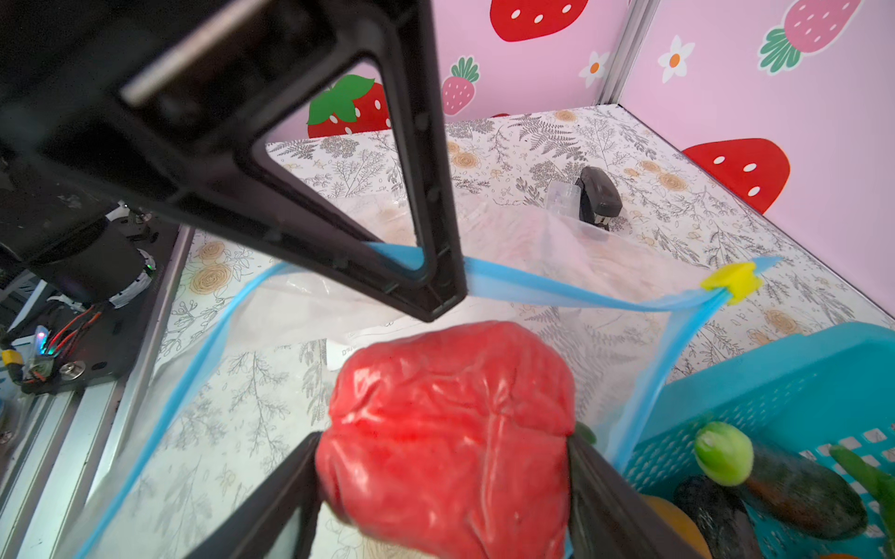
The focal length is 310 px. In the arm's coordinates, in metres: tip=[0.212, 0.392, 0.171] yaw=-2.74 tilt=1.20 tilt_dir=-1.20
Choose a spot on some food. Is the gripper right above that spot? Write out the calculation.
Food: pixel (443, 459)
Going straight down, the gripper lands at: (439, 451)
Error right in the picture ≈ 0.001 m
Error up in the picture ≈ -0.006 m
Picture right, in the arm's axes = (cos(yaw), sin(yaw)) = (cos(-2.74), sin(-2.74)) = (-0.920, -0.391)
Picture up, in the arm's axes = (-sin(yaw), cos(yaw)) = (0.391, -0.920)
Move = error right * picture right + error up * picture up = 0.001 * (-0.920, -0.391) + (-0.006) * (0.391, -0.920) = (-0.003, 0.005) m
Target = tip + move = (0.212, 0.392) + (-0.003, 0.005) = (0.209, 0.397) m
Length of the move = sqrt((-0.003)^2 + 0.005^2) = 0.006 m
Lined up (within 0.02 m)? 0.006 < 0.02, so yes
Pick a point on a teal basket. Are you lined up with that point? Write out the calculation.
Teal basket: pixel (806, 392)
Going straight down, the gripper lands at: (439, 451)
Error right in the picture ≈ 0.252 m
Error up in the picture ≈ 0.055 m
Picture right, in the arm's axes = (cos(yaw), sin(yaw)) = (cos(-2.74), sin(-2.74)) = (-0.920, -0.391)
Picture up, in the arm's axes = (-sin(yaw), cos(yaw)) = (0.391, -0.920)
Move = error right * picture right + error up * picture up = 0.252 * (-0.920, -0.391) + 0.055 * (0.391, -0.920) = (-0.210, -0.149) m
Target = tip + move = (0.212, 0.392) + (-0.210, -0.149) = (0.002, 0.243) m
Length of the move = sqrt((-0.210)^2 + (-0.149)^2) = 0.257 m
Lined up (within 0.02 m)? 0.257 >= 0.02, so no
